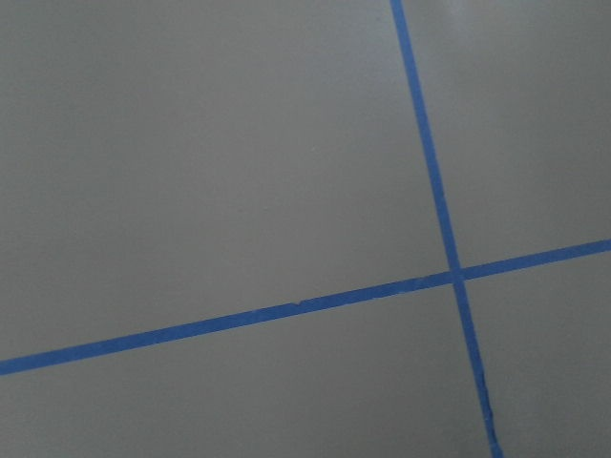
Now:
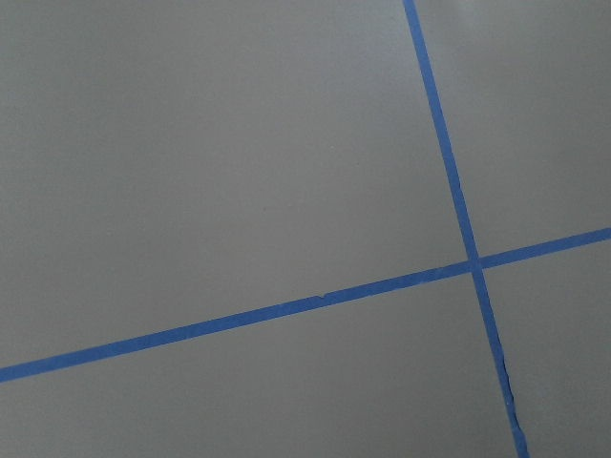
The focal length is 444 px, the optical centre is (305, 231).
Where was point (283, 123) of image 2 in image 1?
[262, 124]
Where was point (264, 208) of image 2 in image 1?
[241, 211]
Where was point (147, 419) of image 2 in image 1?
[110, 428]
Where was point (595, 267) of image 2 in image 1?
[579, 281]
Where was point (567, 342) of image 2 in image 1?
[549, 357]
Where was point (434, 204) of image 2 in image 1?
[417, 212]
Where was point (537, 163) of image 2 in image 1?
[522, 173]
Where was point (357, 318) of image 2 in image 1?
[333, 327]
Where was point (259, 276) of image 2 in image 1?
[232, 281]
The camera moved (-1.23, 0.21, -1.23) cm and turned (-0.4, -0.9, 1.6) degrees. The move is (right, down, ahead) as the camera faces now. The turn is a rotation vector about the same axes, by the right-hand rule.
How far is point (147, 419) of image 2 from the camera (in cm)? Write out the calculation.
In image 1: (110, 428)
Lens distortion: small
With the camera's turn undone = (110, 428) rotated by (0.4, 0.9, -1.6) degrees = (124, 428)
Disparity in x = 124 - 147 = -23 px
Pixels from centre = 124 - 305 = -181 px
Depth = (focal length · move right - pixels from centre · move ahead) / disparity = (444 · (-1.23) - (-181) · (-1.23)) / (-23) = (-546.12 - 222.63) / (-23) = -768.75 / (-23) = 33.4 cm
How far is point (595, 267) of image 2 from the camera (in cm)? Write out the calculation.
In image 1: (579, 281)
Lens distortion: small
With the camera's turn undone = (579, 281) rotated by (0.4, 0.9, -1.6) degrees = (590, 271)
Disparity in x = 590 - 595 = -5 px, too small to triangulate
Estimated depth ≈ 38.7 cm
